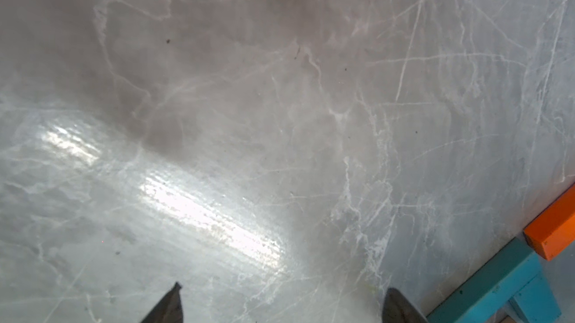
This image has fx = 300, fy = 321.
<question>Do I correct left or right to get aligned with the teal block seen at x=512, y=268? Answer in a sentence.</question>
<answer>To grasp the teal block seen at x=512, y=268, the jaws have to slide right.</answer>
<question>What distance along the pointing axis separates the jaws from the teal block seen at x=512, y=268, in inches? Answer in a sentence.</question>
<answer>Moving straight along its axis, the tool tip reaches the level of the teal block seen at x=512, y=268 after 3.4 in.</answer>
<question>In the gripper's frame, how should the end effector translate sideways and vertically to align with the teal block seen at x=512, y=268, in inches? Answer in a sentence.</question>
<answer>In gripper coordinates, pointing the fingers straight at the teal block seen at x=512, y=268 calls for a shift of 6.5 in to the right and 3.4 in down.</answer>
